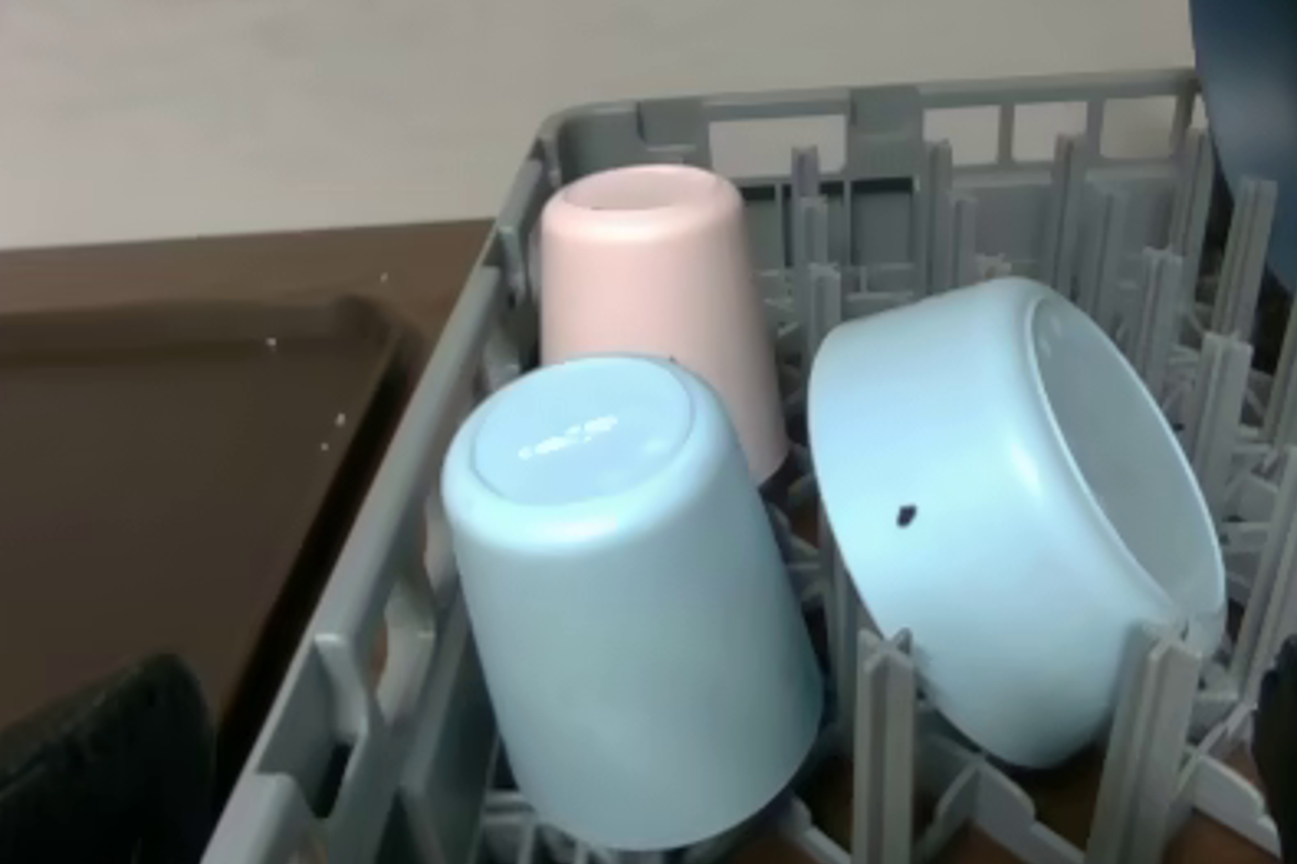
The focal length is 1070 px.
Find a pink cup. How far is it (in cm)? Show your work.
Location: (645, 248)
Opposite edges: (544, 346), (762, 312)
Apparent size = sqrt((762 - 544)**2 + (346 - 312)**2) = 221 px
Physical size ~ 6.1 cm
Depth = focal length * physical size / apparent size = 1070 * 6.1 / 221 = 29.5 cm
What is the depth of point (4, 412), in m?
0.467
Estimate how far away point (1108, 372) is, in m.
0.261
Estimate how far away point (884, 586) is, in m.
0.218
